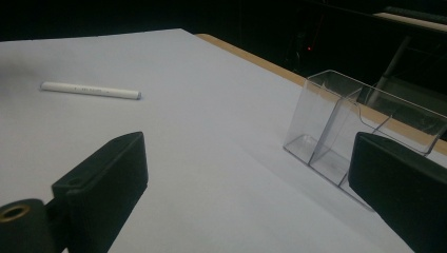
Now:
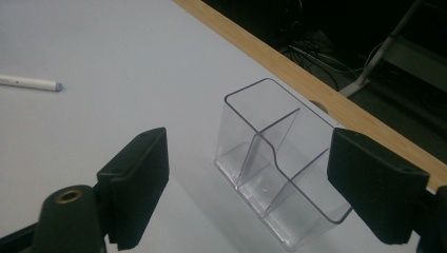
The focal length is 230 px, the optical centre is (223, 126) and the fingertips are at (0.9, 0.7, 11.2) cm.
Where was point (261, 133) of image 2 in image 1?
[346, 97]
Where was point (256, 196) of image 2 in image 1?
[329, 171]
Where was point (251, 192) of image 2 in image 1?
[323, 168]
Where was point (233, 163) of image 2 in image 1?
[299, 149]
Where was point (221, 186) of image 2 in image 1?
[294, 163]
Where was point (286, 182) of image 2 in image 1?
[373, 131]
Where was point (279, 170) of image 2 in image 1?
[365, 124]
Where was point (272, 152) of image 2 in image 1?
[358, 110]
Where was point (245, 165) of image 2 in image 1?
[319, 144]
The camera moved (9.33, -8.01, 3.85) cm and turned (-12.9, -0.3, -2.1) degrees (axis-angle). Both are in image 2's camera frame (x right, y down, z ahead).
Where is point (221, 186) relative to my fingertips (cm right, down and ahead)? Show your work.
In image 1: (294, 163)
Lens distortion: small
Corrected for the turn = (294, 163) rotated by (12.9, 0.3, 2.1) degrees = (294, 113)
Shift in x = 294 - 221 = 73 px
Pixels from centre = 294 - 223 = 71 px
Depth = (focal length · move right - pixels from centre · move ahead) / shift = (230 · 9.33 - 71 · 3.85) / 73 = (2145.9 - 273.35) / 73 = 1872.55 / 73 = 25.7 cm
Right of the camera = (x - centre x) · depth / focal length = (221 - 223) · 25.7 / 230 = -0.2 cm
Down from the camera = (y - centre y) · depth / focal length = (186 - 126) · 25.7 / 230 = 6.7 cm
Offset = (right, down, depth) - fingertips = (-0.2, 6.7, 25.7) - (0.9, 0.7, 11.2) = (-1.1, 6.0, 14.5) cm
Is that point where the fingertips would close? no
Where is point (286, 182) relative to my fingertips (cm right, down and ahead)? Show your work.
In image 1: (373, 131)
Lens distortion: small
Corrected for the turn = (373, 131) rotated by (12.9, 0.3, 2.1) degrees = (378, 84)
Shift in y = 84 - 182 = -98 px
Pixels from centre = 84 - 126 = -42 px
Depth = (focal length · move down - pixels from centre · move ahead) / shift = (230 · (-8.01) - (-42) · 3.85) / (-98) = (-1842.3 - (-161.7)) / (-98) = -1680.6 / (-98) = 17.1 cm
Right of the camera = (x - centre x) · depth / focal length = (286 - 223) · 17.1 / 230 = 4.7 cm
Down from the camera = (y - centre y) · depth / focal length = (182 - 126) · 17.1 / 230 = 4.2 cm
Offset = (right, down, depth) - fingertips = (4.7, 4.2, 17.1) - (0.9, 0.7, 11.2) = (3.8, 3.5, 5.9) cm
Is that point where the fingertips would close? no
